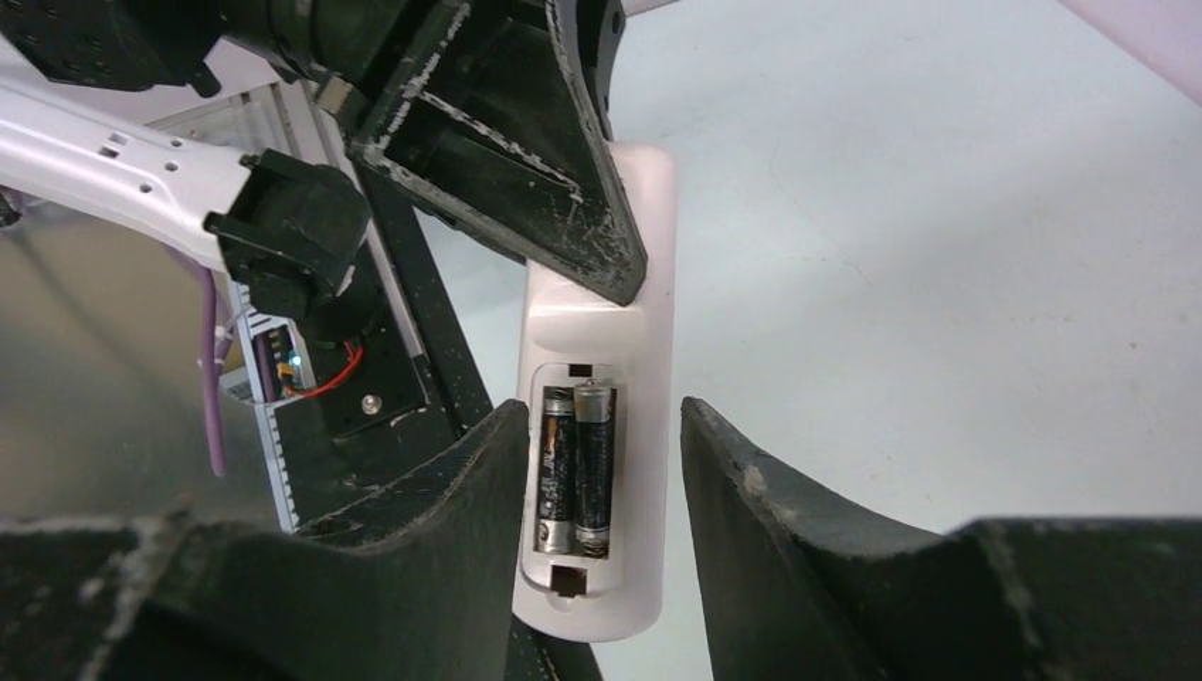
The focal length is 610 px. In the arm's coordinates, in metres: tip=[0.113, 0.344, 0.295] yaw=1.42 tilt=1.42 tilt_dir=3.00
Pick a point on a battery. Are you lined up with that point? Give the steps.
Battery: pixel (594, 396)
Going straight down, the gripper lands at: (608, 445)
Gap right in the image ≈ -0.004 m
Gap up in the image ≈ 0.013 m
Image right, in the arm's axes = (cos(yaw), sin(yaw)) = (cos(1.42), sin(1.42)) = (0.150, 0.989)
Image up, in the arm's axes = (-sin(yaw), cos(yaw)) = (-0.989, 0.150)
Move = gap right * image right + gap up * image up = -0.004 * (0.150, 0.989) + 0.013 * (-0.989, 0.150) = (-0.013, -0.002) m
New position = tip + move = (0.113, 0.344) + (-0.013, -0.002) = (0.100, 0.342) m
Length of the move = sqrt((-0.013)^2 + (-0.002)^2) = 0.013 m
Lined up (within 0.02 m)? 0.013 < 0.02, so yes
